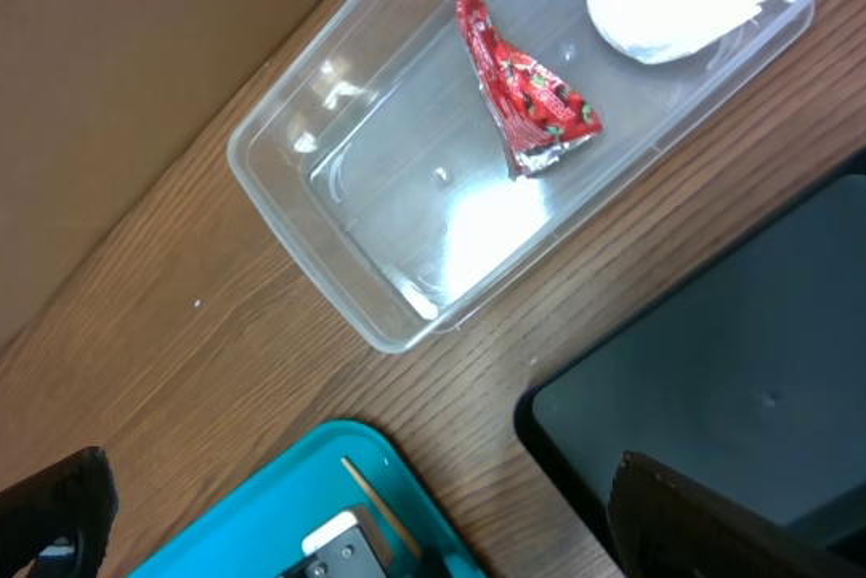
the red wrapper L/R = Right
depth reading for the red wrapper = 35.9 cm
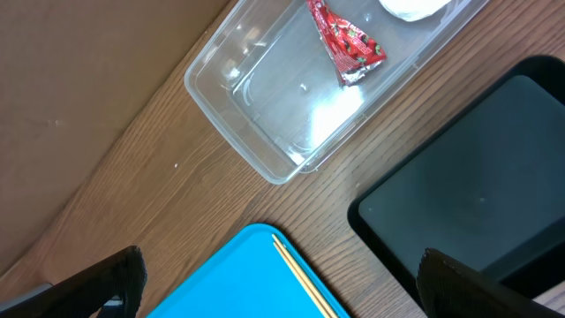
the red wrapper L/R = Right
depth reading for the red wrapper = 36.7 cm
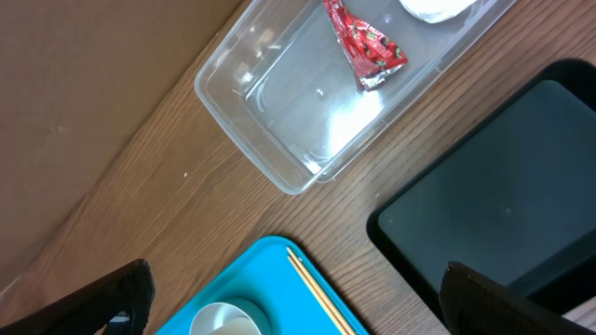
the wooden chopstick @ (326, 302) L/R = Right
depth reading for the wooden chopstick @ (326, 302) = 40.2 cm
